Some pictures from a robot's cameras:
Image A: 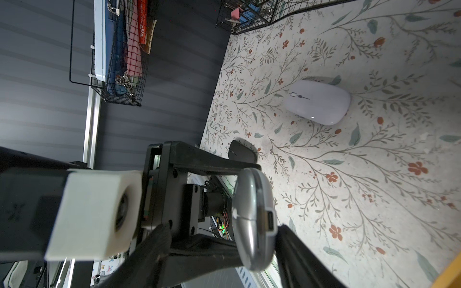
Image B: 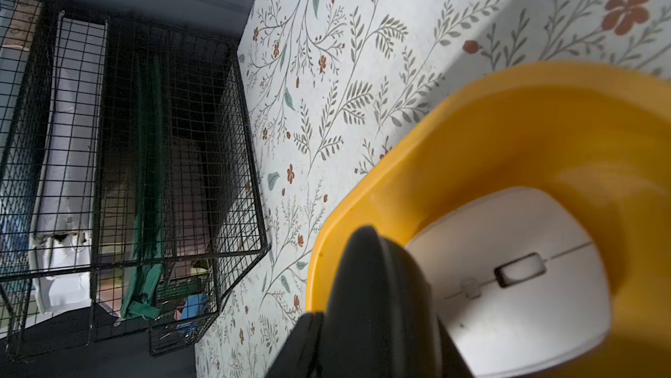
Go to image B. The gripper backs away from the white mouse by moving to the left.
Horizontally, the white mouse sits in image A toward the right.
